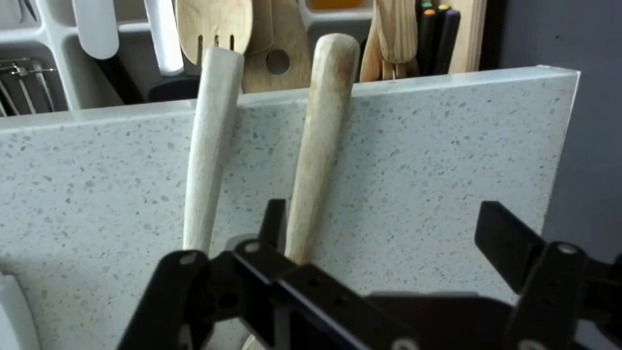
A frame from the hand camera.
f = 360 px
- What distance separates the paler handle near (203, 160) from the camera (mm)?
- approx. 190 millimetres
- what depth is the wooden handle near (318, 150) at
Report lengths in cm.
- approx. 20.5 centimetres
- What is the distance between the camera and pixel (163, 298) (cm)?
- approx. 9.1 centimetres
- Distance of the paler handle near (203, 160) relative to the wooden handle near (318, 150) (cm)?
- approx. 6.3 centimetres
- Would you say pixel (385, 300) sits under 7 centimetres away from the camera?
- no
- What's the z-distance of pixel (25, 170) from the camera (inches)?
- approx. 7.5 inches
